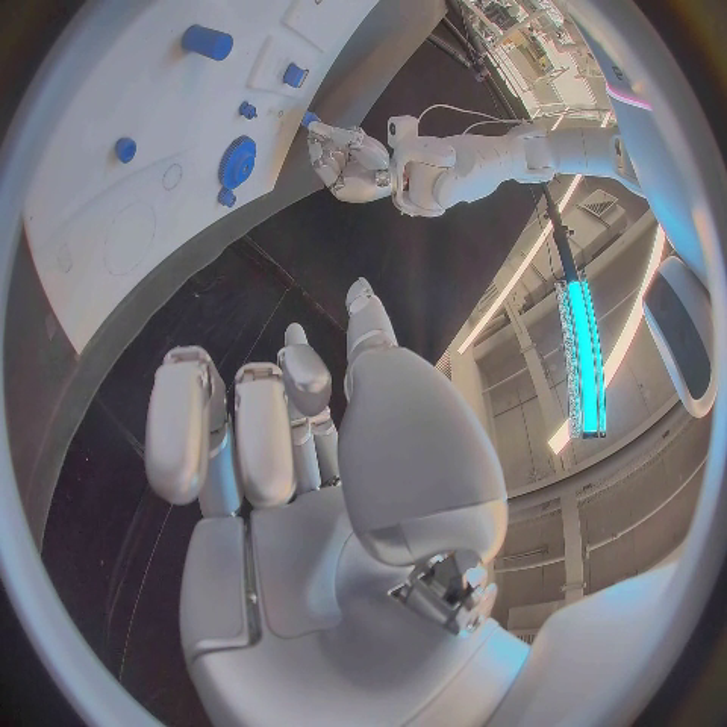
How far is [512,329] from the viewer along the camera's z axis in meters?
2.443

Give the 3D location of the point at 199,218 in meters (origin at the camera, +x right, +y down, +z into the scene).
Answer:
(-0.209, -0.154, 0.197)

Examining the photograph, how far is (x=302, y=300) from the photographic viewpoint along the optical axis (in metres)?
0.939

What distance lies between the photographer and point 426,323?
4.124 feet

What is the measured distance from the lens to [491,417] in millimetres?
2577

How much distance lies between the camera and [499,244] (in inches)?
42.11

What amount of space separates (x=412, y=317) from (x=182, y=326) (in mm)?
1173

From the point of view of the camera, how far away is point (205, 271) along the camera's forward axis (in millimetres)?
611

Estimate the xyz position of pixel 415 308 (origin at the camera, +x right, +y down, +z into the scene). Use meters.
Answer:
(0.360, -0.271, 1.200)

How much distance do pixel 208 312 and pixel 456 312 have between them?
4.497 feet

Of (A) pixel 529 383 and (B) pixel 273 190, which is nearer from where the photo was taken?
(B) pixel 273 190

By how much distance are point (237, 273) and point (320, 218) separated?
17.59 inches

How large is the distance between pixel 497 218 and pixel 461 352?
1691 mm

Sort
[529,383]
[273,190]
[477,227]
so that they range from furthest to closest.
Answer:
1. [529,383]
2. [477,227]
3. [273,190]

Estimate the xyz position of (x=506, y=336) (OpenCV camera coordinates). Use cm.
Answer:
(220.1, -31.3, 252.3)

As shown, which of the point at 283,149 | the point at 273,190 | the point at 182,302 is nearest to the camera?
the point at 283,149

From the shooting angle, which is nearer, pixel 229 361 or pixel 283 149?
pixel 283 149

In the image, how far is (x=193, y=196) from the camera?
16.1cm

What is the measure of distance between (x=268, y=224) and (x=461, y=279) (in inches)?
43.94

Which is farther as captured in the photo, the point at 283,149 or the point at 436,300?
the point at 436,300

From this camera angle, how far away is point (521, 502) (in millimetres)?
1265

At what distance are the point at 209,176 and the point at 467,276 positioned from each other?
4.395 ft

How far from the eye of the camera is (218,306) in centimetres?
66.3
